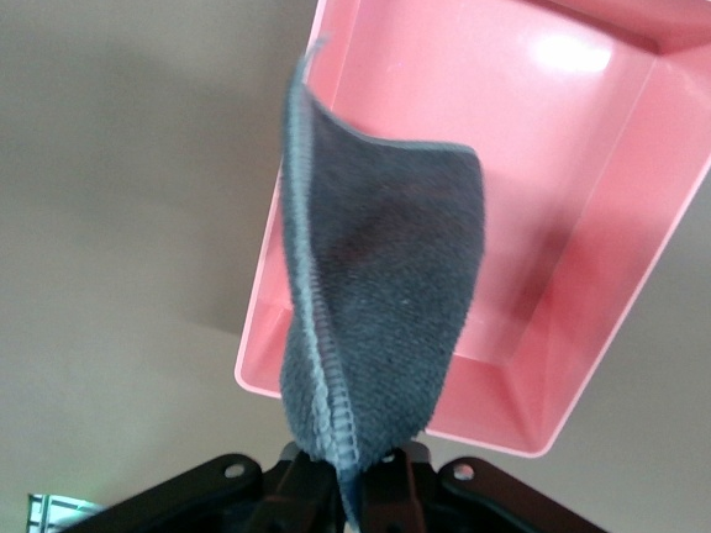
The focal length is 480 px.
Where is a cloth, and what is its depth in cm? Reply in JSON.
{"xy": [378, 306], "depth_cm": 14.0}
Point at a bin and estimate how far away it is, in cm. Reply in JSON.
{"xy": [690, 109], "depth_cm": 30.1}
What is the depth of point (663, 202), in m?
0.305
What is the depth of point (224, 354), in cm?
44.5
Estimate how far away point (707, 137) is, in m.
0.279
